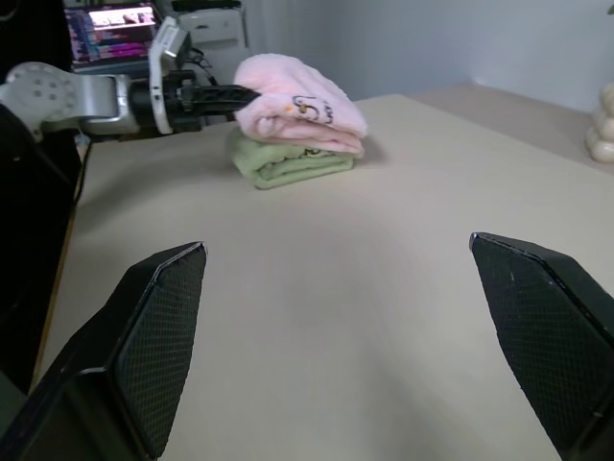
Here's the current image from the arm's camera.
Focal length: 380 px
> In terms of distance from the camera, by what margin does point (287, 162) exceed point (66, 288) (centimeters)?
12.1 cm
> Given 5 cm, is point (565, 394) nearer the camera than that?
no
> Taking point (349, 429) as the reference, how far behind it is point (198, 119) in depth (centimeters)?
21.5 cm
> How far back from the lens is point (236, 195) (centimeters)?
45.0 cm
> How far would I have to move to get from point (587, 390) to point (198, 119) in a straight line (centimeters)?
42.3 cm
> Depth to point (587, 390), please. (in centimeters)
6.1 cm
